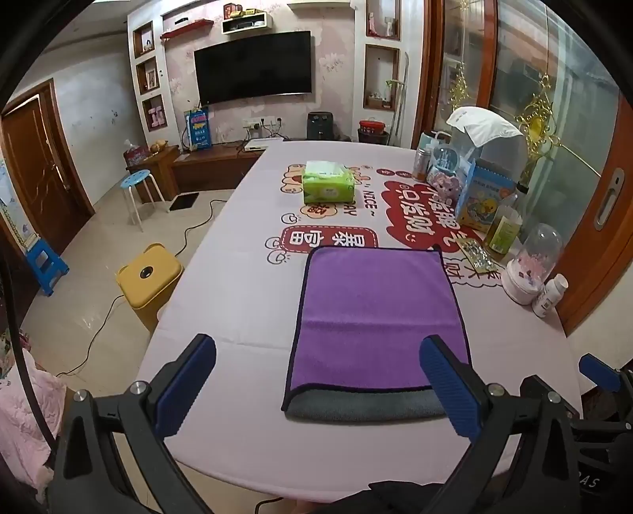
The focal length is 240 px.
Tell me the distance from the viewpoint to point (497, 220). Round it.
Seen from the camera, point (497, 220) lies at a depth of 0.45 metres.

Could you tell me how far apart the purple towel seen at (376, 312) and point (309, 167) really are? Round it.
The purple towel seen at (376, 312) and point (309, 167) sit about 0.43 metres from each other.

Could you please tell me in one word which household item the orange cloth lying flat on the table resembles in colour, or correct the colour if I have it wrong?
Purple

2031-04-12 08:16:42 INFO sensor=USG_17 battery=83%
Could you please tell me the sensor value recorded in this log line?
The sensor value recorded in the log line is USG_17.

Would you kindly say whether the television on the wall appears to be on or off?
The television appears to be off, as its screen is dark.

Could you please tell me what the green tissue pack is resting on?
The green tissue pack is resting on the table covered with a pale pink tablecloth.

